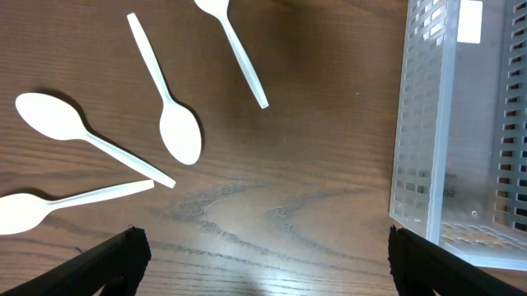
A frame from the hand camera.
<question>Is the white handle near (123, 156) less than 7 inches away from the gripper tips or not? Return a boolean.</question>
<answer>False</answer>
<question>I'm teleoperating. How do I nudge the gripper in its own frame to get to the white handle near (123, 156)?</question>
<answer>The TCP reaches the white handle near (123, 156) after a tool-frame translation of 5.8 inches to the left, 2.2 inches down and 6.7 inches forward.</answer>
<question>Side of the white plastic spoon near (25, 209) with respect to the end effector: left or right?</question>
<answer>Left!</answer>
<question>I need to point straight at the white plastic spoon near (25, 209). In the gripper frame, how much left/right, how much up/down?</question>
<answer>Go 9.7 inches to the left and 4.0 inches down.</answer>
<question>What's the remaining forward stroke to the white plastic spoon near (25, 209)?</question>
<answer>Around 5.6 inches to go.</answer>
